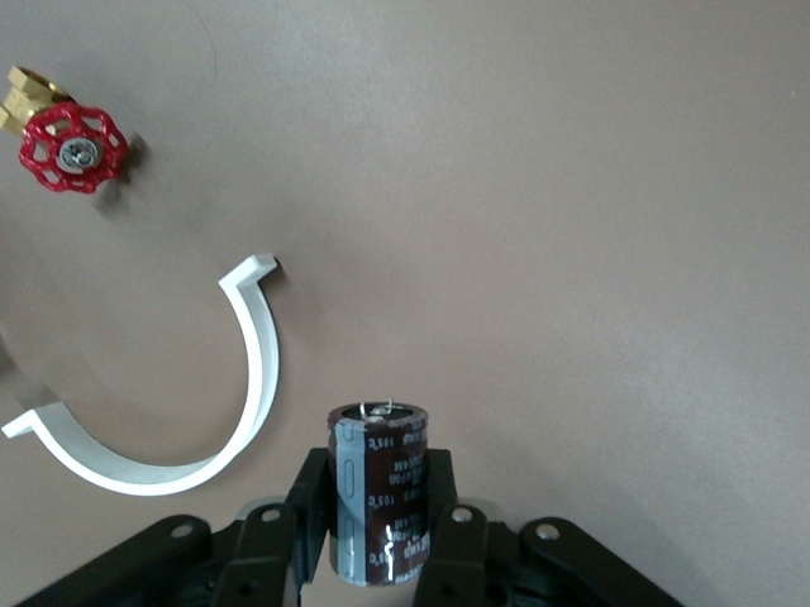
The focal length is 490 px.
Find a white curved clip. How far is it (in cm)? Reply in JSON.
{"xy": [122, 474], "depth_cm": 29.8}
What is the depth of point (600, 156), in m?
0.253
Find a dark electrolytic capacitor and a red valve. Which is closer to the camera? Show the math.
Dark electrolytic capacitor: pixel (377, 439), depth: about 13.0 cm
Red valve: pixel (85, 154), depth: about 26.2 cm
Compare the depths: 13.0 < 26.2
Closer: dark electrolytic capacitor
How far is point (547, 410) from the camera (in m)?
0.273
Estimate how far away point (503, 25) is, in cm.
25.2
